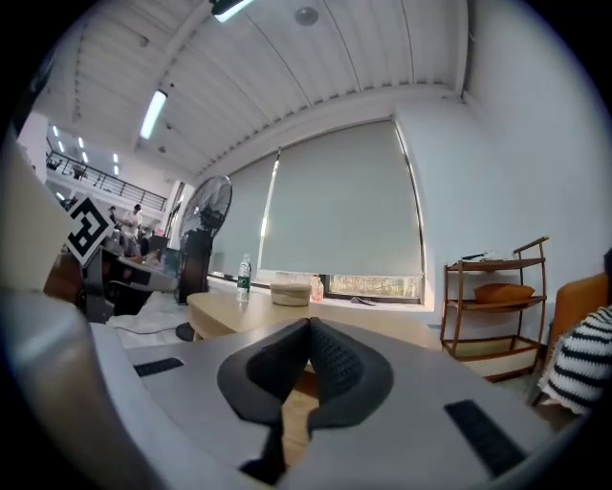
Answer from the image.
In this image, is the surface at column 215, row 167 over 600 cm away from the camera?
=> no
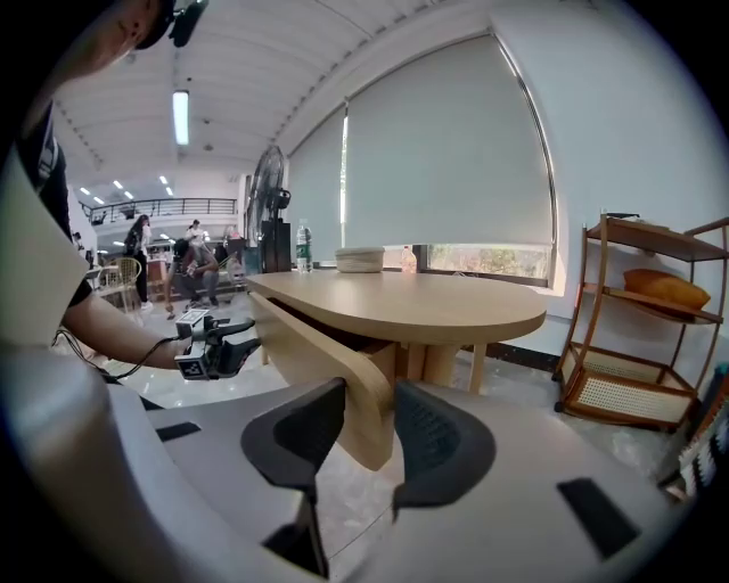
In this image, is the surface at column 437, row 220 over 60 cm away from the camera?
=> yes
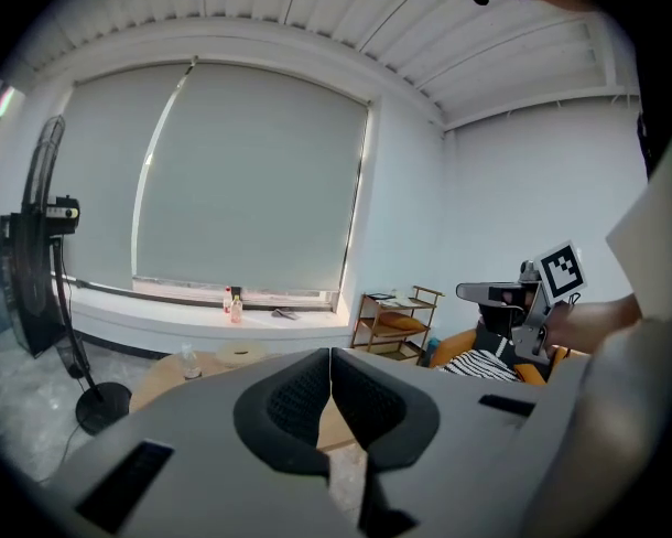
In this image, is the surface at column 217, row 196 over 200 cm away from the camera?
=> no
